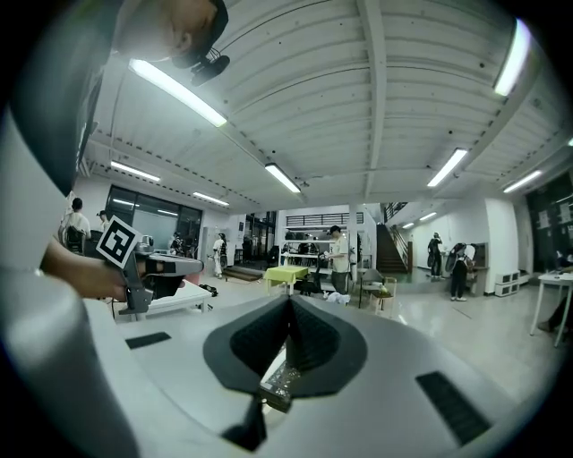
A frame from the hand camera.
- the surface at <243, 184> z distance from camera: 3.54 m
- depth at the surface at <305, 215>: 5.69 m
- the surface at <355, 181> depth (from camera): 3.05 m
